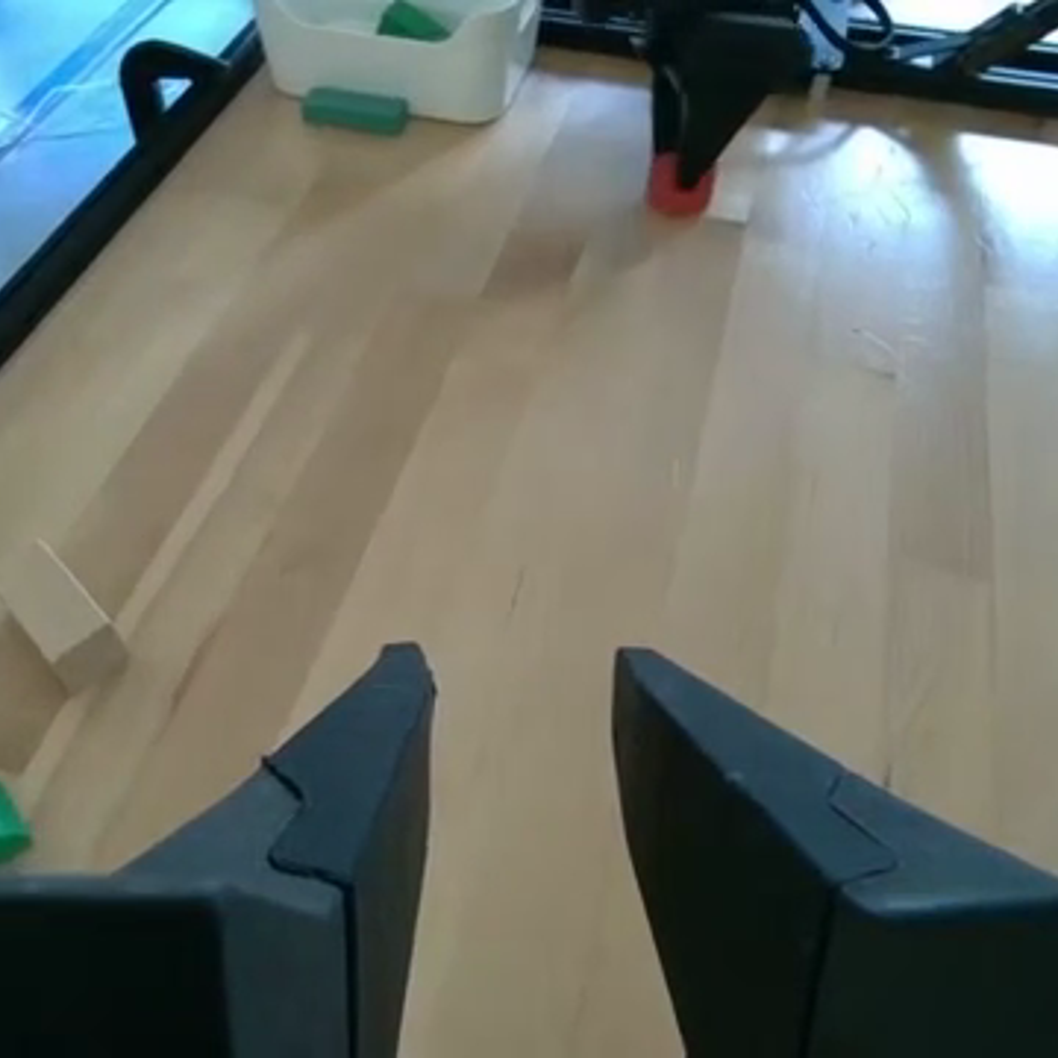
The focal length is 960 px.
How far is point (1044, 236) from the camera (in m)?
0.60
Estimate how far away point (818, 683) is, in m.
0.41
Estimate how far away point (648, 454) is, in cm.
49.0
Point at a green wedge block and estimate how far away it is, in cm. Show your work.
Location: (336, 107)
Edges: (303, 102), (407, 119)
Size in the image = sqrt((407 - 303)^2 + (119 - 102)^2) = 105 px
Real size ≈ 7.7 cm
Distance from the camera = focal length * real size / size in the image = 960 * 7.7 / 105 = 70.4 cm
